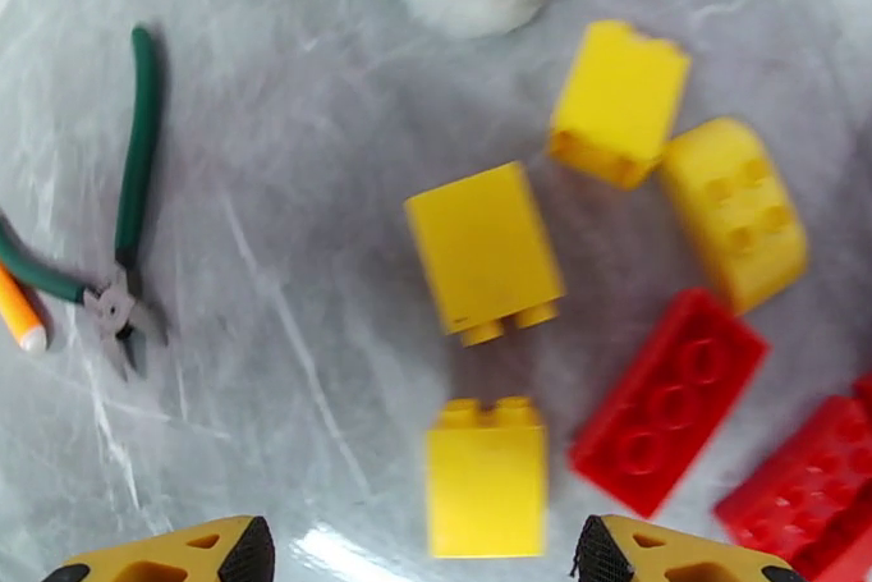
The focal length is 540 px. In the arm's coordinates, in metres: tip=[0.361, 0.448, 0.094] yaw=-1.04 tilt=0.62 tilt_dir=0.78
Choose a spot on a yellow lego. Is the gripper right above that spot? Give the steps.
Yellow lego: at (486, 456)
Going straight down, the gripper lands at: (459, 479)
Error right in the picture ≈ 0.006 m
Error up in the picture ≈ 0.007 m
Picture right, in the arm's axes = (cos(yaw), sin(yaw)) = (cos(-1.04), sin(-1.04)) = (0.506, -0.862)
Picture up, in the arm's axes = (-sin(yaw), cos(yaw)) = (0.862, 0.506)
Move = error right × picture right + error up × picture up = 0.006 × (0.506, -0.862) + 0.007 × (0.862, 0.506) = (0.009, -0.002) m
New position = tip + move = (0.361, 0.448) + (0.009, -0.002) = (0.370, 0.446) m
Distance to move = √(0.009² + (-0.002)²) = 0.009 m
Lined up (within 0.02 m)? 0.009 < 0.02, so yes
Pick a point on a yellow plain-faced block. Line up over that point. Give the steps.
Yellow plain-faced block: at (622, 96)
Going straight down, the gripper lands at: (459, 479)
Error right in the picture ≈ 0.048 m
Error up in the picture ≈ 0.106 m
Picture right, in the arm's axes = (cos(yaw), sin(yaw)) = (cos(-1.04), sin(-1.04)) = (0.506, -0.862)
Picture up, in the arm's axes = (-sin(yaw), cos(yaw)) = (0.862, 0.506)
Move = error right × picture right + error up × picture up = 0.048 × (0.506, -0.862) + 0.106 × (0.862, 0.506) = (0.116, 0.012) m
New position = tip + move = (0.361, 0.448) + (0.116, 0.012) = (0.477, 0.460) m
Distance to move = √(0.116² + 0.012²) = 0.117 m
Lined up already (within 0.02 m)? 0.117 ≥ 0.02, so no
